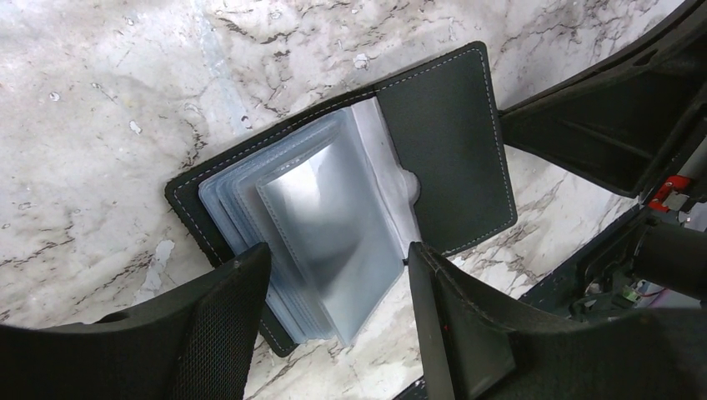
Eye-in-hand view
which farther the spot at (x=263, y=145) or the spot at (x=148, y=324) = the spot at (x=263, y=145)
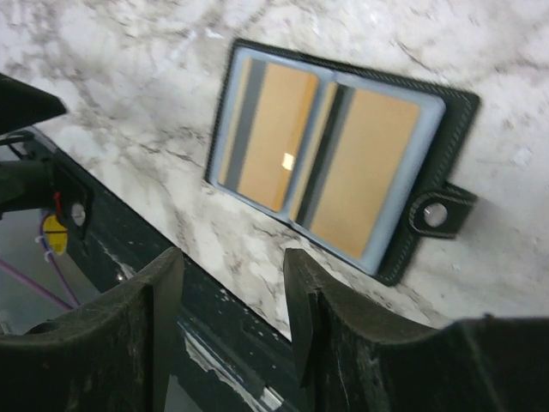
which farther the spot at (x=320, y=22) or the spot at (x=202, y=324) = the spot at (x=202, y=324)
